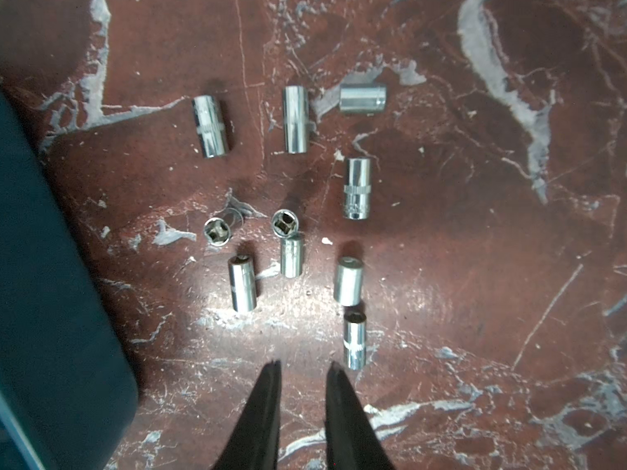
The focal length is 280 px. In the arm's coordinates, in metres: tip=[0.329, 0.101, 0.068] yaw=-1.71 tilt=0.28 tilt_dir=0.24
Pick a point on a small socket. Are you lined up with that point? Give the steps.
Small socket: pixel (350, 266)
Going straight down, the gripper lands at: (314, 294)
Offset right in the image ≈ 0.018 m
Offset up in the image ≈ 0.020 m
Image right, in the arm's axes = (cos(yaw), sin(yaw)) = (cos(-1.71), sin(-1.71)) = (-0.139, -0.990)
Image up, in the arm's axes = (-sin(yaw), cos(yaw)) = (0.990, -0.139)
Move = offset right × image right + offset up × image up = 0.018 × (-0.139, -0.990) + 0.020 × (0.990, -0.139) = (0.017, -0.021) m
Target = tip + move = (0.329, 0.101) + (0.017, -0.021) = (0.346, 0.080) m
Length of the move = √(0.017² + (-0.021)²) = 0.027 m
Lined up (within 0.02 m)? 0.027 ≥ 0.02, so no
